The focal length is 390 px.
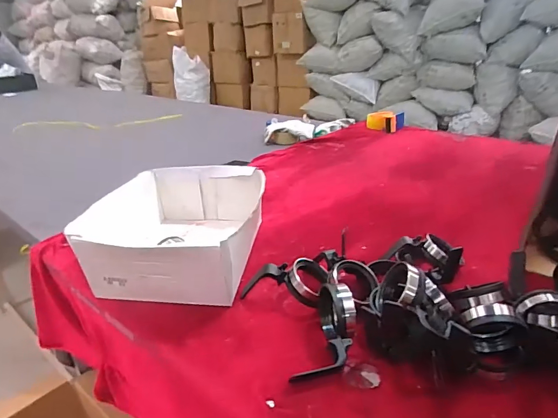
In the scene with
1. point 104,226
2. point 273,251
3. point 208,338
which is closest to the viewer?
point 208,338

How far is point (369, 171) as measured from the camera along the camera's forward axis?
109.3cm

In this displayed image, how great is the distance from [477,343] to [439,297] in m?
0.066

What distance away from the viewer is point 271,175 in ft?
3.503

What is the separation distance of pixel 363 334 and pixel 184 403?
243 millimetres

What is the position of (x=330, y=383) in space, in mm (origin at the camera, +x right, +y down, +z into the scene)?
(57, 196, 435)

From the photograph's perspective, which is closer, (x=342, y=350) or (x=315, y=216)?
(x=342, y=350)

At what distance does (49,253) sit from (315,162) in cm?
74.3

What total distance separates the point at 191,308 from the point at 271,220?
12.55 inches

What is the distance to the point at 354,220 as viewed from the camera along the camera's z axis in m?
0.816

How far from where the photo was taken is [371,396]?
0.429 m

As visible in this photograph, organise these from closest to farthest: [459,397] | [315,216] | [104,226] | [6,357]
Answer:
[459,397], [104,226], [315,216], [6,357]

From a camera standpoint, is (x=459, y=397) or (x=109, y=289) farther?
(x=109, y=289)

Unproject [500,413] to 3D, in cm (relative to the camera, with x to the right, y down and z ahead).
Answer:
(22.8, 21.1, 40.0)

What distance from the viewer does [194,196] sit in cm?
79.1

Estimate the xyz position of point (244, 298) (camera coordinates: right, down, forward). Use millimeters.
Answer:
(-52, 135, 583)

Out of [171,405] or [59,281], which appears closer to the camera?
[171,405]

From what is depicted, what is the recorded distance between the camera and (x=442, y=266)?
1.946 ft

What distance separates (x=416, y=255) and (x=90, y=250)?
0.490 m

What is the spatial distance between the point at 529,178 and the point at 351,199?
38.2cm

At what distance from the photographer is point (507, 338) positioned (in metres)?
0.459

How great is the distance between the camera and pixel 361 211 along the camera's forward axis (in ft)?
2.796

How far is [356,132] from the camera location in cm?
145.6
